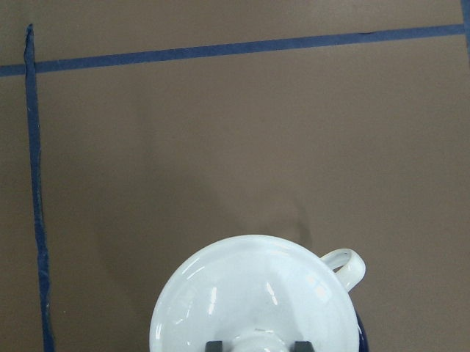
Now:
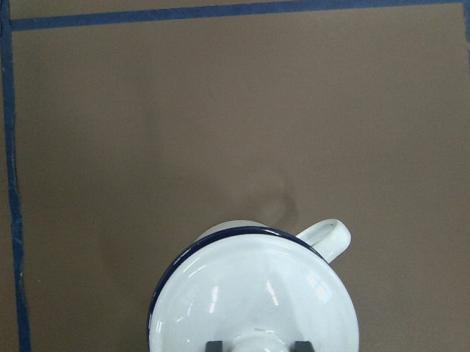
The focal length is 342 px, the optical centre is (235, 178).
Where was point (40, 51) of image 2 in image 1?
[63, 91]
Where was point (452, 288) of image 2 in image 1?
[465, 311]
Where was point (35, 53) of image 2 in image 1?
[59, 93]
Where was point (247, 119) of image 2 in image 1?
[262, 152]
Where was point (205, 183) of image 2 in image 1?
[223, 214]
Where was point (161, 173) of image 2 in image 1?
[180, 205]
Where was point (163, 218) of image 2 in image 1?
[183, 249]
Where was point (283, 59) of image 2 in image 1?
[294, 93]
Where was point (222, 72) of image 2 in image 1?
[237, 107]
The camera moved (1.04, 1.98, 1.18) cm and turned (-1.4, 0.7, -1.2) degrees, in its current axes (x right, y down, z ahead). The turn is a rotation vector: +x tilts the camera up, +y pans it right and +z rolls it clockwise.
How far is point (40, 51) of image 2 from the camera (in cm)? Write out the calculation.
In image 1: (63, 91)
Lens distortion: small
Without the rotation = (63, 91) rotated by (1.4, -0.7, 1.2) degrees = (59, 78)
Disparity in y = 78 - 51 = 27 px
Pixels from centre = 78 - 178 = -100 px
Depth = (focal length × move down - pixels from centre × move ahead) / disparity = (342 × 1.98 - (-100) × 1.18) / 27 = (677.16 - (-118)) / 27 = 795.16 / 27 = 29.5 cm
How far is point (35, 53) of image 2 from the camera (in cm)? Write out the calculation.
In image 1: (59, 93)
Lens distortion: small
Without the rotation = (59, 93) rotated by (1.4, -0.7, 1.2) degrees = (54, 80)
Disparity in y = 80 - 53 = 27 px
Pixels from centre = 80 - 178 = -98 px
Depth = (focal length × move down - pixels from centre × move ahead) / disparity = (342 × 1.98 - (-98) × 1.18) / 27 = (677.16 - (-115.64)) / 27 = 792.8 / 27 = 29.4 cm
